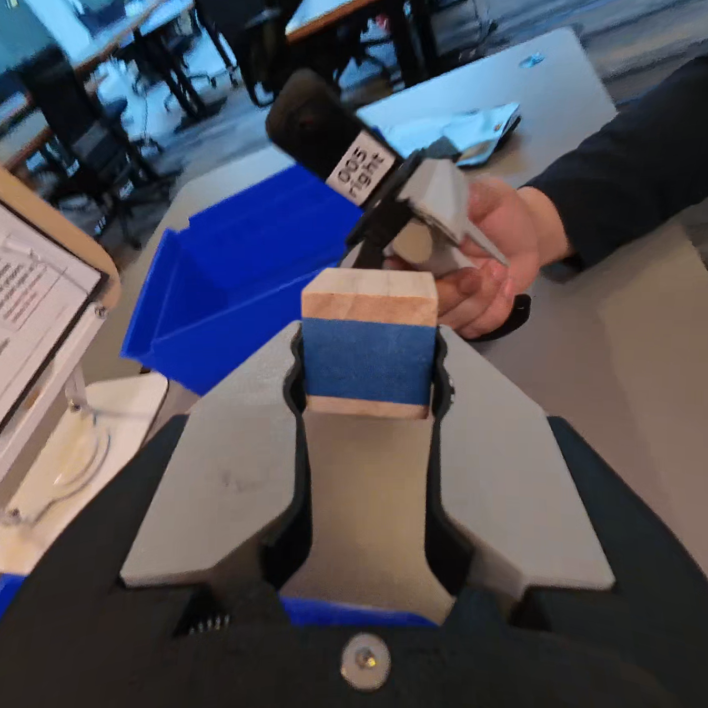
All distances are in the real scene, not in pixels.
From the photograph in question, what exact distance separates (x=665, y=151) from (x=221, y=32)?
236.5 cm

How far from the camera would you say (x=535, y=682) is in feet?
0.15

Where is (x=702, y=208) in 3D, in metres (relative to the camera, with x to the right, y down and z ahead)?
(1.057, -0.432, 1.254)

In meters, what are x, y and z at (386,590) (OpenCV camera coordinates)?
(0.022, 0.156, 0.271)

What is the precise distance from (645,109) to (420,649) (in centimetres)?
42.3

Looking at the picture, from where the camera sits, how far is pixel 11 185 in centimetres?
40.0

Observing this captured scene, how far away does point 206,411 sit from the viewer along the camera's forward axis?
96 millimetres

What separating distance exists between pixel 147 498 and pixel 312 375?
6.1 centimetres

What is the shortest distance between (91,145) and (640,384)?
3.29 m

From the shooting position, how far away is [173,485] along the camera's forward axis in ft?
0.25

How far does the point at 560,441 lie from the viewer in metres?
0.08

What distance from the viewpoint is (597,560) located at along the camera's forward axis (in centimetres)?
6.2

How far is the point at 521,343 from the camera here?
0.34 meters

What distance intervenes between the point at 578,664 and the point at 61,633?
66mm

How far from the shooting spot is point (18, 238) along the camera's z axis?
390 mm

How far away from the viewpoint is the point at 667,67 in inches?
68.78

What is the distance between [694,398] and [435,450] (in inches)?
10.62

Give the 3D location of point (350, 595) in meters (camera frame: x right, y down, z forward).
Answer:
(-0.002, 0.164, 0.279)
